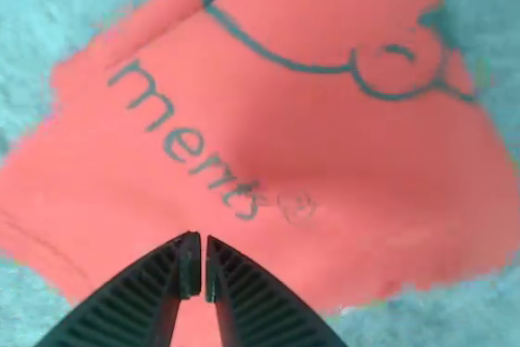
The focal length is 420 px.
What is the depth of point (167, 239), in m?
0.184
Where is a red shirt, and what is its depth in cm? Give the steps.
Position in the image: (297, 120)
Opposite edges: (33, 133), (496, 133)
Size in pixels = 496 - 33 = 463 px
Physical size ≈ 17.9 cm
Depth = focal length × physical size / size in pixels = 420 × 17.9 / 463 = 16.2 cm
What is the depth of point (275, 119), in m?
0.158
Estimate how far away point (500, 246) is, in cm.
18.4
